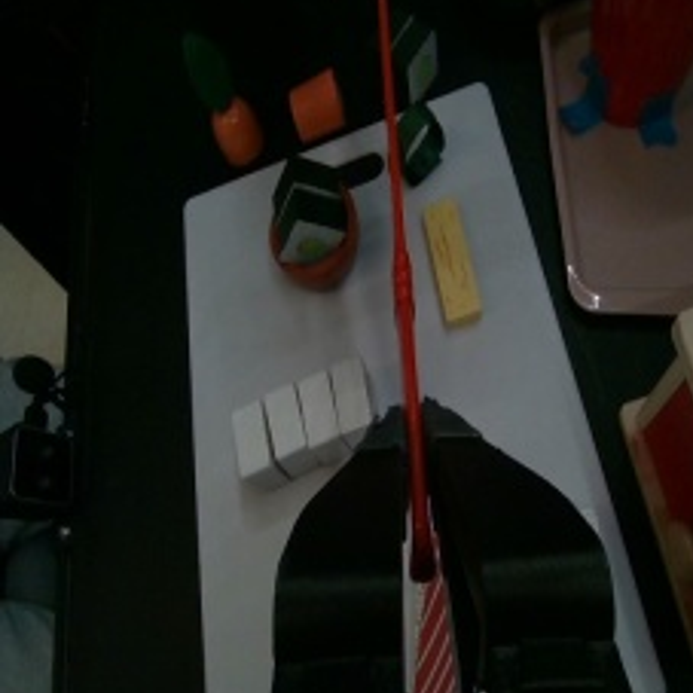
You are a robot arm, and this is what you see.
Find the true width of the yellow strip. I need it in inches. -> 0.9 inches
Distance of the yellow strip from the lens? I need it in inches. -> 13.9 inches
